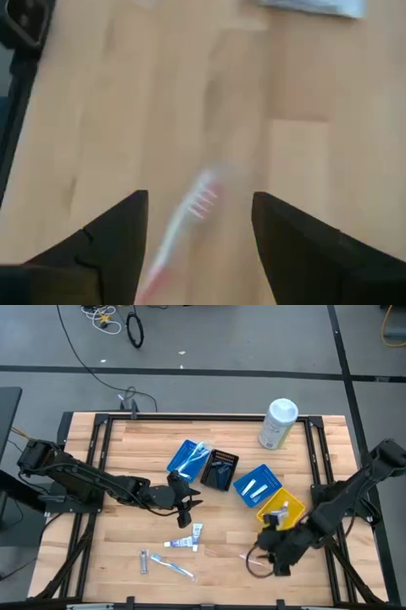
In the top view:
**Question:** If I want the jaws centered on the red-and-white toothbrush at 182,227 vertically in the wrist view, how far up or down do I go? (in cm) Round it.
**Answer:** 7 down

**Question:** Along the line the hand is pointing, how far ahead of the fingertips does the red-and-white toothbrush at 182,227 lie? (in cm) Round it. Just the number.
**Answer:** 9

